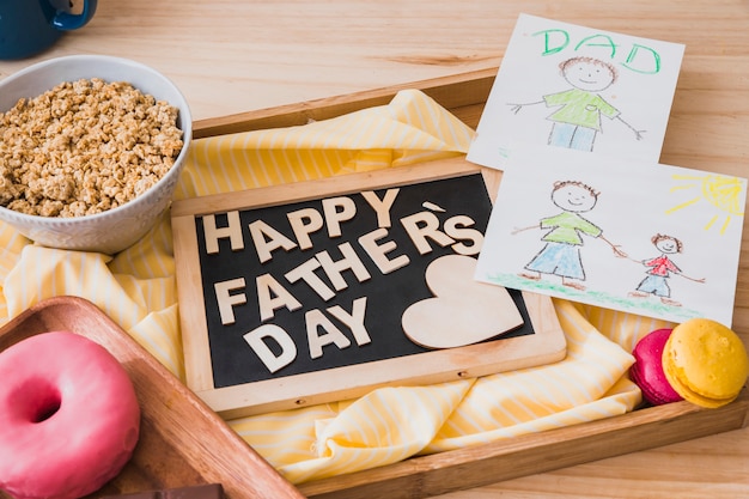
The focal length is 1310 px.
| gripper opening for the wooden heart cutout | 6.8 centimetres |
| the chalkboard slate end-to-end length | 23.0 centimetres |
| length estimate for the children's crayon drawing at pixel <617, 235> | 16.2 centimetres |
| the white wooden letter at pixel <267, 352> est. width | 2.2 centimetres |
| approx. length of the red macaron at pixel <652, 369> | 4.3 centimetres |
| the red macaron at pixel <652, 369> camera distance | 77.4 centimetres |
